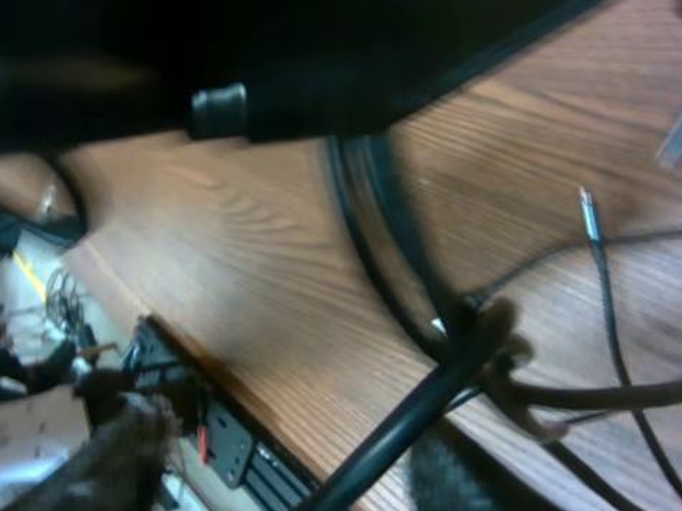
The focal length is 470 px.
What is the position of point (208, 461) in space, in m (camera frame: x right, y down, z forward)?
(-0.141, 0.220, 0.486)

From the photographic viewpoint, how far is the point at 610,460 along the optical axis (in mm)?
300

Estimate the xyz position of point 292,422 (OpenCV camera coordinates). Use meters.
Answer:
(-0.048, 0.163, 0.452)

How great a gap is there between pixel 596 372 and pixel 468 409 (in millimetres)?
90

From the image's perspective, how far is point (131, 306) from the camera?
2.090 feet

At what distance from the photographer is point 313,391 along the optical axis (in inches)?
17.21

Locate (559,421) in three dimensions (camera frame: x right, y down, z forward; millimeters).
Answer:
(140, 108, 316)

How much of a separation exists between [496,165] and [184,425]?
39.7cm

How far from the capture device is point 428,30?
0.149 feet

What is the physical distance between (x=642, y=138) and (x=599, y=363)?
139mm

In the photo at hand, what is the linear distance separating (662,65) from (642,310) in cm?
14.5

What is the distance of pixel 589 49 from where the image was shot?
313mm

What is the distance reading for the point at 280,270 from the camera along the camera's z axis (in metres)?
0.47

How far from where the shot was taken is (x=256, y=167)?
493 millimetres

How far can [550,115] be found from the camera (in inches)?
12.82

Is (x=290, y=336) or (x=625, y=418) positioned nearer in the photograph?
(x=625, y=418)

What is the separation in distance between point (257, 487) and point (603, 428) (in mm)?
307

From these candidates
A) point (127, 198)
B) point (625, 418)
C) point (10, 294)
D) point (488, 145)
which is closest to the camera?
point (625, 418)

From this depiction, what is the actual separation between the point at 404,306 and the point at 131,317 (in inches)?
17.10

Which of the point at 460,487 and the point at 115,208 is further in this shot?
the point at 115,208

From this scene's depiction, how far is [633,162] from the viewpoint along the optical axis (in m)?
0.30

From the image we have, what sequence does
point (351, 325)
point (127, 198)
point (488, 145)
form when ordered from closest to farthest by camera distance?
point (488, 145), point (351, 325), point (127, 198)

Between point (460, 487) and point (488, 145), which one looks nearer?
point (460, 487)
